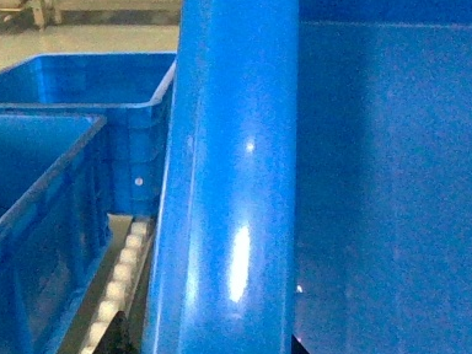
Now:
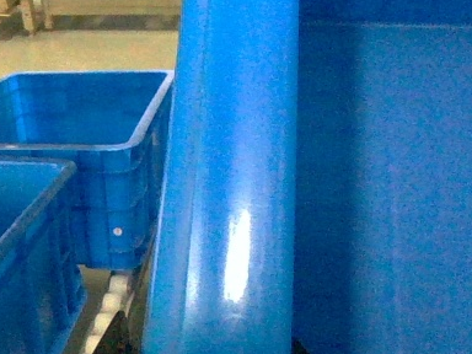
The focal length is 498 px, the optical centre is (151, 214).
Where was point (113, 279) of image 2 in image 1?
[134, 225]
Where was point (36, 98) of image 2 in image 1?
[58, 78]
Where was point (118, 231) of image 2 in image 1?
[139, 181]
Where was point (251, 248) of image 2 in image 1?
moved
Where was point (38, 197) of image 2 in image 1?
[80, 137]
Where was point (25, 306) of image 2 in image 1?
[70, 224]
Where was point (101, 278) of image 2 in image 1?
[124, 223]
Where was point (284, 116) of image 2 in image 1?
moved
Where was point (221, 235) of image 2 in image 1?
moved
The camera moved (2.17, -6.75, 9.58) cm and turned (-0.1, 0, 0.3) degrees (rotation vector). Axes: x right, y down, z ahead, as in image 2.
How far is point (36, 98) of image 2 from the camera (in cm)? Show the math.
Match in image 1: (58, 78)
Lens distortion: small
Without the rotation = (58, 78) rotated by (0.1, 0, -0.3) degrees = (57, 78)
Parallax in x = 57 - 36 = 21 px
Pixels from centre = 57 - 151 = -94 px
Depth = (focal length * move right - pixels from centre * move ahead) / parallax = (498 * 2.17 - (-94) * 9.58) / 21 = (1080.66 - (-900.52)) / 21 = 1981.18 / 21 = 94.3 cm
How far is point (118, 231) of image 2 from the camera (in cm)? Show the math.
Match in image 1: (139, 181)
Lens distortion: small
Without the rotation = (139, 181) rotated by (0.1, 0, -0.3) degrees = (139, 180)
Parallax in y = 180 - 231 = -51 px
Pixels from centre = 180 - 214 = -34 px
Depth = (focal length * move down - pixels from centre * move ahead) / parallax = (498 * (-6.75) - (-34) * 9.58) / (-51) = (-3361.5 - (-325.72)) / (-51) = -3035.78 / (-51) = 59.5 cm
